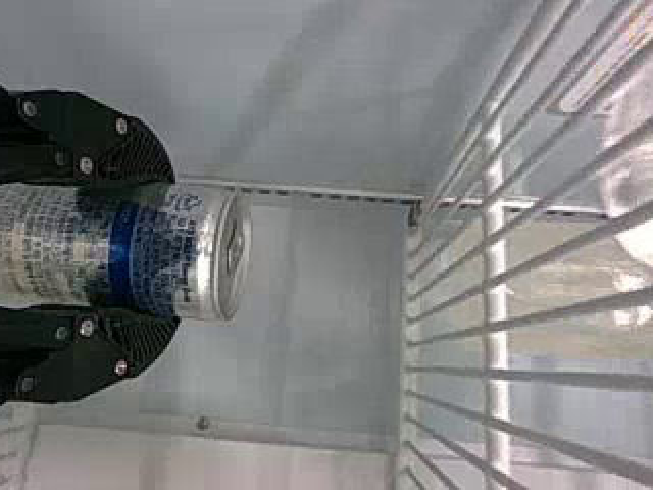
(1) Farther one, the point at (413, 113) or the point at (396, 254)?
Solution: point at (396, 254)
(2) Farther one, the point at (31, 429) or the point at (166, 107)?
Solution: point at (31, 429)
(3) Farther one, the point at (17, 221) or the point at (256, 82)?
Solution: point at (256, 82)
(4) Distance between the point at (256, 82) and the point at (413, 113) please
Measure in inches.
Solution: 3.3
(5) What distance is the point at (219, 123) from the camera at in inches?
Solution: 10.2
